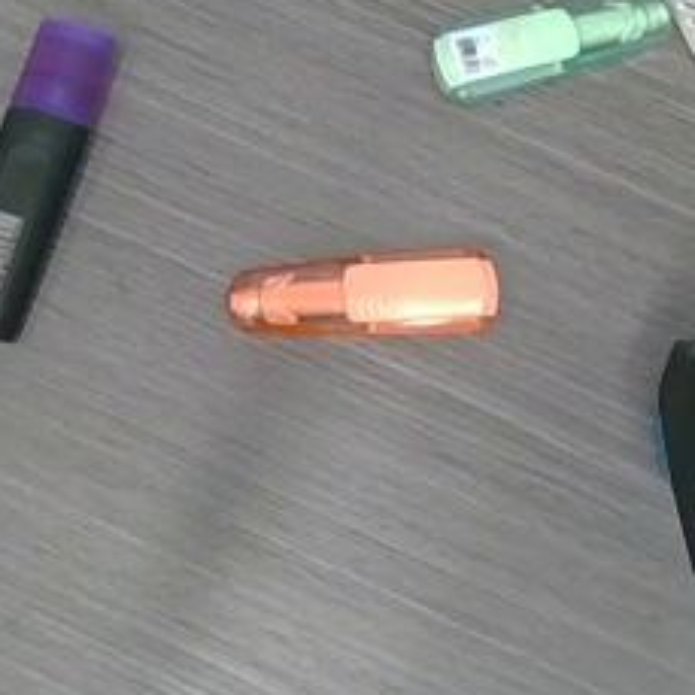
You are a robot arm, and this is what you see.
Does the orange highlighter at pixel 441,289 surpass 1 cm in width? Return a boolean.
true
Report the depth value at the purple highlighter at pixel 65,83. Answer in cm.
38.1 cm
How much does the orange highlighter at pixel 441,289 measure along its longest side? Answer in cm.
8.5 cm
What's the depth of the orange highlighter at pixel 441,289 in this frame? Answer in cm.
37.4 cm
